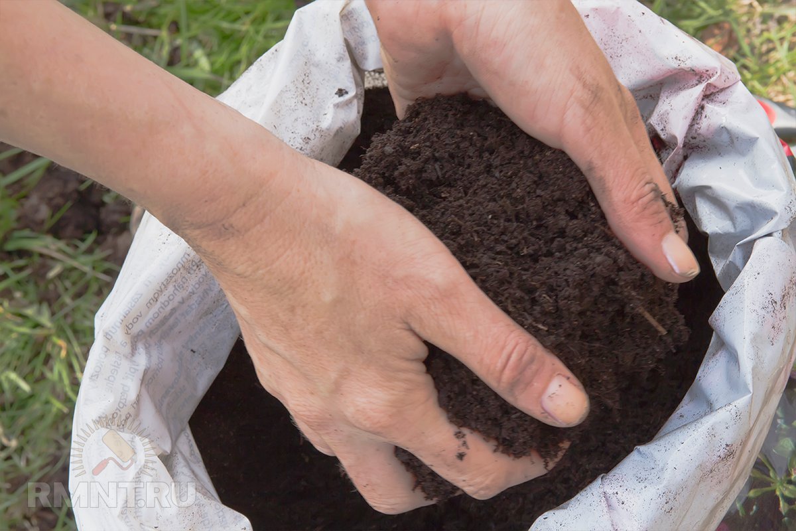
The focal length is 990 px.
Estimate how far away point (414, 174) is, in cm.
34.3
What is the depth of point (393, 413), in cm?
32.4
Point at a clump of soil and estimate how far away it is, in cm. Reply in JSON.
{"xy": [524, 267], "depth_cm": 32.4}
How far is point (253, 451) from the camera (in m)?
0.427
